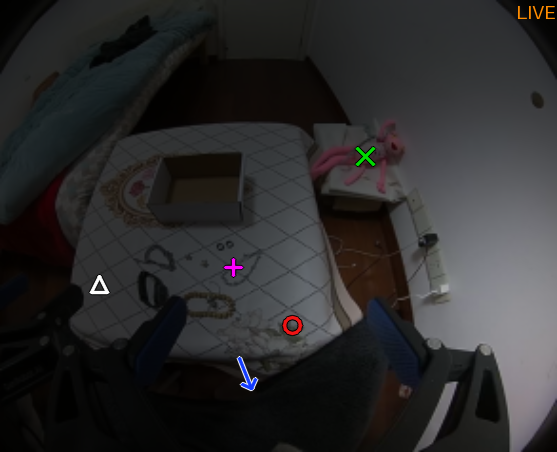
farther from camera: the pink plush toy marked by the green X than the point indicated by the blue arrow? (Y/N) Y
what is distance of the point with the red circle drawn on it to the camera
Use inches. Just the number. 13
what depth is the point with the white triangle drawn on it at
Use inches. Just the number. 13
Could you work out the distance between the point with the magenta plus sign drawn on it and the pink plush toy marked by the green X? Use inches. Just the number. 29
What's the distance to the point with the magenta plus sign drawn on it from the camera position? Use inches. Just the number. 15
